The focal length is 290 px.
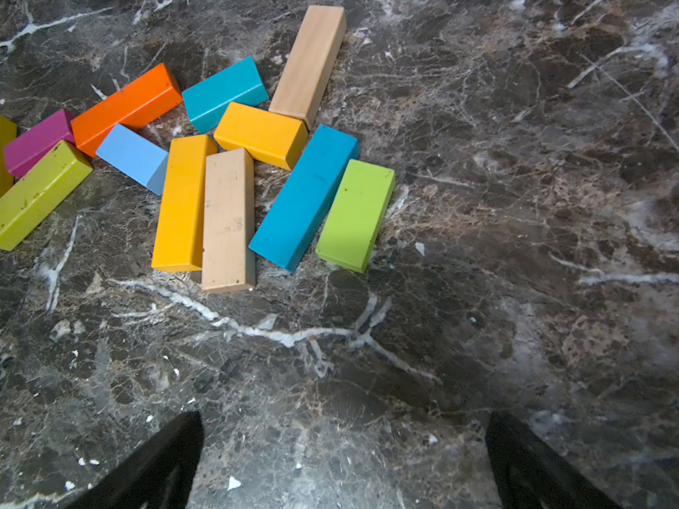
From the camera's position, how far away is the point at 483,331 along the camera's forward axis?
0.15 metres

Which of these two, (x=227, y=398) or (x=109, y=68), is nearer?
(x=227, y=398)

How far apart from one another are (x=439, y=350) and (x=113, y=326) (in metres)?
0.21

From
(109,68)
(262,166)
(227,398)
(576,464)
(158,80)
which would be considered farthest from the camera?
(109,68)

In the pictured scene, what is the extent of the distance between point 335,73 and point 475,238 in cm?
15.4

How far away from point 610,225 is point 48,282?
1.240 feet

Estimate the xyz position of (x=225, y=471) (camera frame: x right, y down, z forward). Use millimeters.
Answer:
(-64, 115, 160)

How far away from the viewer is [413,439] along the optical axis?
0.15 m

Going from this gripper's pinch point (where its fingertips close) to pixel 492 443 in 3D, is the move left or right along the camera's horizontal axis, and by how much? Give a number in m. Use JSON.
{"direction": "right", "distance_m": 0.048}

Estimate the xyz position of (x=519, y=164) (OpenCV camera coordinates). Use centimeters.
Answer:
(11.1, -5.1, 17.6)

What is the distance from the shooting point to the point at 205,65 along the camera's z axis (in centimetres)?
24.8

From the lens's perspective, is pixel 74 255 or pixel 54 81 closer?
pixel 74 255

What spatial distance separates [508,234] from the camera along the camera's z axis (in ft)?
0.55

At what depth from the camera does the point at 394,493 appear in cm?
14.2

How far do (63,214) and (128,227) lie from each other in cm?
6.7

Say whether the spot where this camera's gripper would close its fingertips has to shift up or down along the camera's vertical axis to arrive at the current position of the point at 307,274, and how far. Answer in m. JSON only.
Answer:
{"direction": "up", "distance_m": 0.041}

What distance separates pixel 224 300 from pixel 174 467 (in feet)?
0.38

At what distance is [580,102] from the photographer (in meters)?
0.18

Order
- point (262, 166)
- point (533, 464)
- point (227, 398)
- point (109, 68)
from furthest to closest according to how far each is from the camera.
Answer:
point (109, 68) > point (262, 166) > point (227, 398) > point (533, 464)

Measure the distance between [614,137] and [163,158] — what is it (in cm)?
29.3

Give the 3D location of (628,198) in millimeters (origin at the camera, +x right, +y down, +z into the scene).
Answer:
(162, -29, 159)

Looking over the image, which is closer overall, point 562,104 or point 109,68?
point 562,104

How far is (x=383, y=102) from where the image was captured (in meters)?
0.20

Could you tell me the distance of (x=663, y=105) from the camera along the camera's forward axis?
0.17 m

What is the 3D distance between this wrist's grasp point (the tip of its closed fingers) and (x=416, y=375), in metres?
0.07

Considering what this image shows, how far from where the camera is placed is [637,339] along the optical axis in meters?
0.14

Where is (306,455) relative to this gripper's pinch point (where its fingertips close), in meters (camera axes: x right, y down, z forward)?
(-0.020, 0.050, 0.061)
